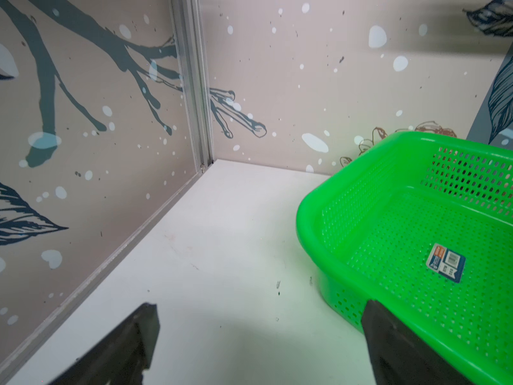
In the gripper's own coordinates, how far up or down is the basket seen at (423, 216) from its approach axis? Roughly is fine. Down 4 inches.
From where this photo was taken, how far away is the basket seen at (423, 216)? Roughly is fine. Around 14 inches.
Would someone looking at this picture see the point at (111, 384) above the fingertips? No.
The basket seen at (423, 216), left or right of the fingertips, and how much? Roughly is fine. Right 10 inches.
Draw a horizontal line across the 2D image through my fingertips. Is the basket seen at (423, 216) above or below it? Above.
